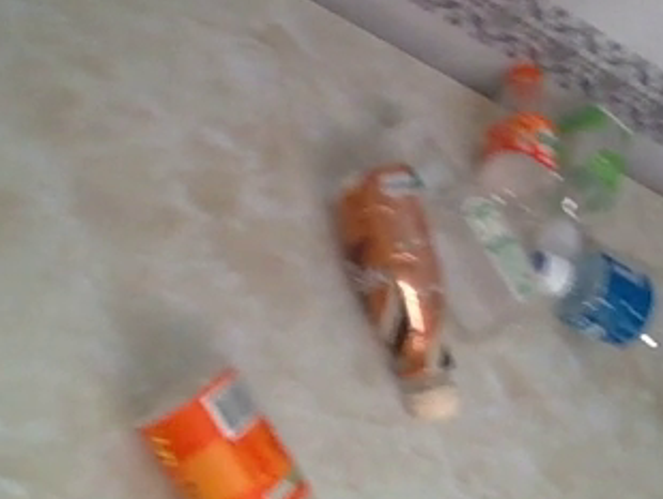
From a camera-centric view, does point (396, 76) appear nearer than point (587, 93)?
Yes

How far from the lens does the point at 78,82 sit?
523mm

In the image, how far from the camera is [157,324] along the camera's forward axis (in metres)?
0.493

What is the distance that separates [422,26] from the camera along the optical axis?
683 mm

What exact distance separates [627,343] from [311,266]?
0.260 metres

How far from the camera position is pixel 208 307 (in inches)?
20.24

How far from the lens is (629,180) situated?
786 millimetres

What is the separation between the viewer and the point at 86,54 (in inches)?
20.99

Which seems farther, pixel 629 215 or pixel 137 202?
pixel 629 215

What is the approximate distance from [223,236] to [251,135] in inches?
3.21

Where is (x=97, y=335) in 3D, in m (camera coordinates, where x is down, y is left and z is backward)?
(0.047, 0.129, -0.473)

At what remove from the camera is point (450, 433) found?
1.878 ft

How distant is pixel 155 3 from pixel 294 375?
0.890 ft

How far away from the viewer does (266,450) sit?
1.428ft

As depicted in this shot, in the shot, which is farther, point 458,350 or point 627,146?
point 627,146

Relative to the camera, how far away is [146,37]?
562 mm

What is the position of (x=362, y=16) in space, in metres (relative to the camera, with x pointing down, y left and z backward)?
(-0.192, -0.026, -0.682)

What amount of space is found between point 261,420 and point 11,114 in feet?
0.759

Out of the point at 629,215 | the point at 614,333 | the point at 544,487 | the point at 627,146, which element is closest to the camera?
the point at 544,487

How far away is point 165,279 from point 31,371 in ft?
0.310

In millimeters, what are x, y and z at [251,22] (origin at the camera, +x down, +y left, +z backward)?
(-168, 59, -615)

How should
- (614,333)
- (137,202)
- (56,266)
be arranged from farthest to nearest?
1. (614,333)
2. (137,202)
3. (56,266)

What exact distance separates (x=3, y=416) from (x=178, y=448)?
0.302 ft
